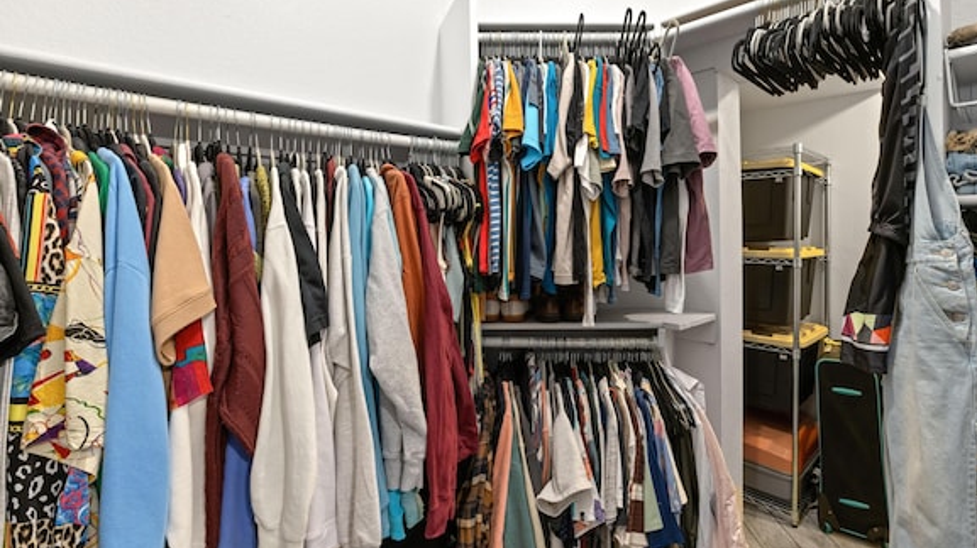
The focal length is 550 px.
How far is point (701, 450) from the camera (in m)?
1.863
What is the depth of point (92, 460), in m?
1.072
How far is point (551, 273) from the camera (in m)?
1.769
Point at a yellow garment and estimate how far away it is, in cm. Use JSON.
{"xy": [596, 246], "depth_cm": 177.0}
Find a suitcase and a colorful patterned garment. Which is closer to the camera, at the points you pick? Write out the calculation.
Suitcase: at (850, 452), depth ≈ 250.1 cm
Colorful patterned garment: at (73, 352), depth ≈ 107.4 cm
Comparison: 107.4 < 250.1
Closer to the camera: colorful patterned garment
